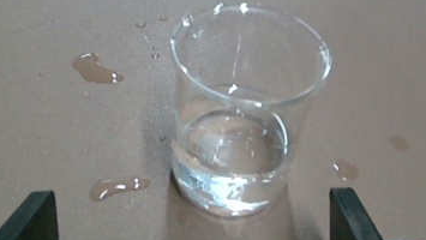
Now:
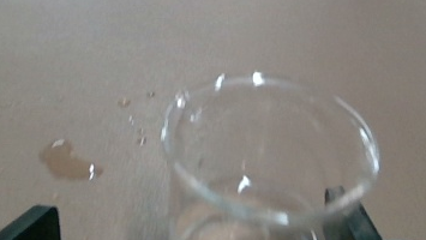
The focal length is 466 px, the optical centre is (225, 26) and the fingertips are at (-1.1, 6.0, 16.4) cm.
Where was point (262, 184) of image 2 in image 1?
[246, 89]
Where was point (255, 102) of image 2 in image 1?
[242, 26]
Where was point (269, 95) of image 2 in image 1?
[253, 20]
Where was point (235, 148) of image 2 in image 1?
[227, 62]
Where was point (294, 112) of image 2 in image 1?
[271, 34]
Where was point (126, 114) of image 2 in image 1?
[142, 34]
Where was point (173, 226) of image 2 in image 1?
[177, 116]
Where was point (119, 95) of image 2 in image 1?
[136, 18]
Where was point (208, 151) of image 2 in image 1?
[206, 64]
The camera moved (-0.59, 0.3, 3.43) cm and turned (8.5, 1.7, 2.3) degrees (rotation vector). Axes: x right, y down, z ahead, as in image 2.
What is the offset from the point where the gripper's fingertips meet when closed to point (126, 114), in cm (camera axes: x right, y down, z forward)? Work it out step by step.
In image 1: (142, 34)
Lens distortion: small
Corrected for the turn = (142, 34) rotated by (-8.5, -1.7, -2.3) degrees = (128, 108)
Shift in y = 108 - 114 = -6 px, too small to triangulate
Depth ≈ 20.5 cm
Right of the camera = (x - centre x) · depth / focal length = (126 - 225) · 20.5 / 466 = -4.4 cm
Down from the camera = (y - centre y) · depth / focal length = (114 - 26) · 20.5 / 466 = 3.9 cm
From the fingertips = (right, down, depth) - fingertips = (-4.4, 3.9, 20.5) - (-1.1, 6.0, 16.4) = (-3.3, -2.1, 4.1) cm
Between the fingers? no
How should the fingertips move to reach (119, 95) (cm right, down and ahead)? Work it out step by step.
In image 1: (136, 18)
Lens distortion: small
Corrected for the turn = (136, 18) rotated by (-8.5, -1.7, -2.3) degrees = (122, 92)
Shift in x = 122 - 119 = 3 px, too small to triangulate
Depth ≈ 21.6 cm
Right of the camera = (x - centre x) · depth / focal length = (119 - 225) · 21.6 / 466 = -4.9 cm
Down from the camera = (y - centre y) · depth / focal length = (95 - 26) · 21.6 / 466 = 3.2 cm
From the fingertips = (right, down, depth) - fingertips = (-4.9, 3.2, 21.6) - (-1.1, 6.0, 16.4) = (-3.8, -2.8, 5.2) cm
Between the fingers? no
